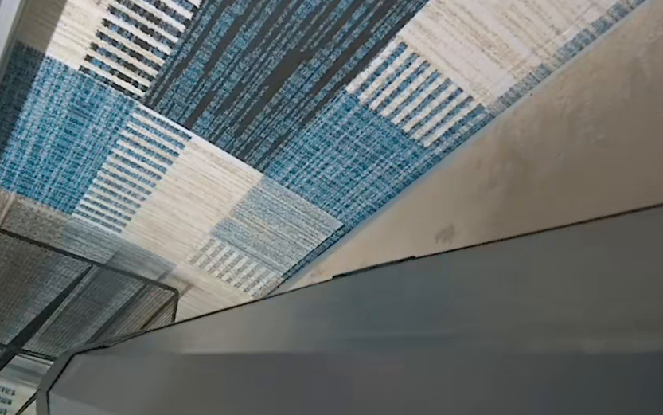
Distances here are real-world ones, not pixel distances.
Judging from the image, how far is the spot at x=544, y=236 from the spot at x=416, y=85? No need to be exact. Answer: 41 centimeters
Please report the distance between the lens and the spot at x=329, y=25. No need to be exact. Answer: 44 centimeters
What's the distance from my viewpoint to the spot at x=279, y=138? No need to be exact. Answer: 54 centimeters
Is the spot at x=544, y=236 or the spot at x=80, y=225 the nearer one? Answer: The spot at x=544, y=236
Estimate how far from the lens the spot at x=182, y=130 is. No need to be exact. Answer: 54 centimeters
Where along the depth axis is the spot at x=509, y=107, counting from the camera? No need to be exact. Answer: 48 centimeters
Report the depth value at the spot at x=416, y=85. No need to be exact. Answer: 48 centimeters
